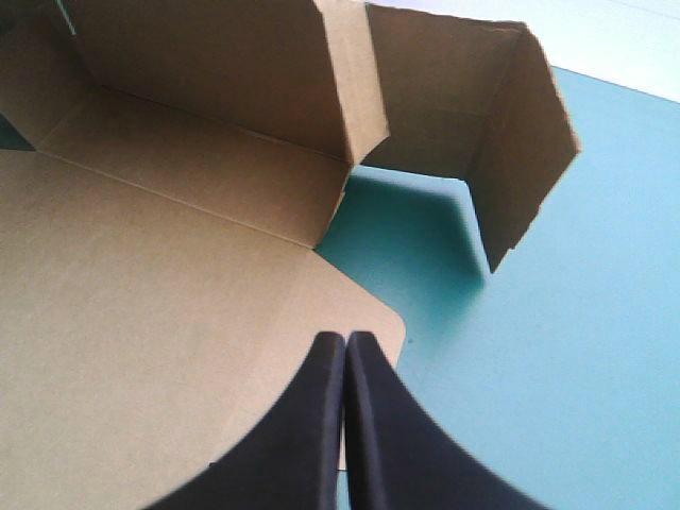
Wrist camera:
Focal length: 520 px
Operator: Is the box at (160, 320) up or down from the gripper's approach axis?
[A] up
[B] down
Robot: [B] down
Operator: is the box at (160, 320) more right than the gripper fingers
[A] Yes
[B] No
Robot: [B] No
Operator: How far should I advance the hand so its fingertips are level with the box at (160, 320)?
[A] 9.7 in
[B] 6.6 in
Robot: [A] 9.7 in
